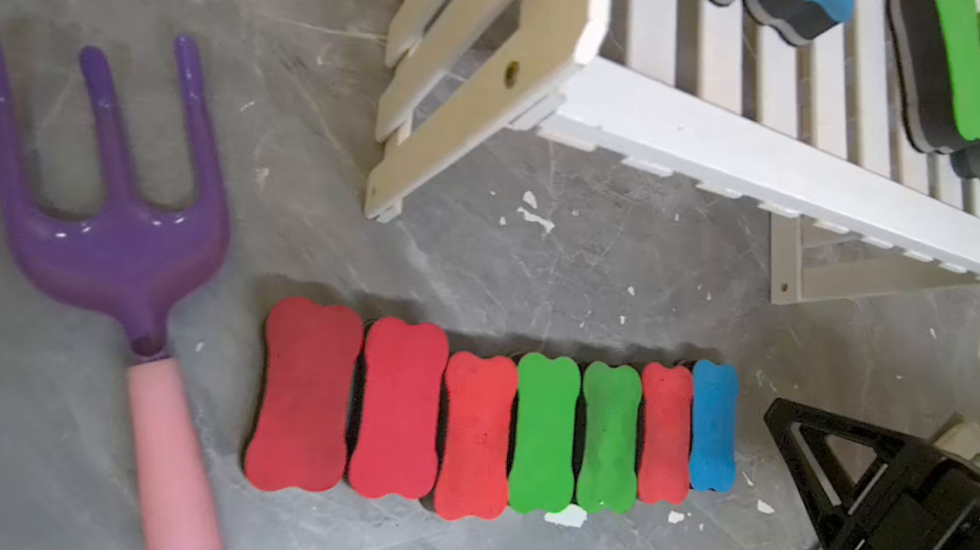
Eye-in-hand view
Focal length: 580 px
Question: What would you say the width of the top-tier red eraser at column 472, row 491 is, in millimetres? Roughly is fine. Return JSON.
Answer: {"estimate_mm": 31}

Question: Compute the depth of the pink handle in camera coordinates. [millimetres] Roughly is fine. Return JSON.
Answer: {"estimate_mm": 210}

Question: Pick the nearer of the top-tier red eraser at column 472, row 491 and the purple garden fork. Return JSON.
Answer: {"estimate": "purple garden fork"}

